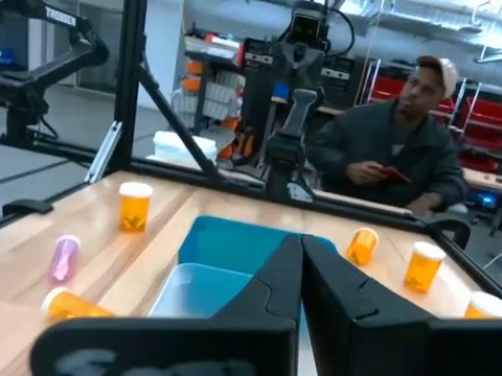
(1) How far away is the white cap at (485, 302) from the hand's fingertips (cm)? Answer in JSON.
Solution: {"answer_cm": 38.0}
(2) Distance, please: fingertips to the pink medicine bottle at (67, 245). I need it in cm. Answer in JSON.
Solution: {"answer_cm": 38.1}
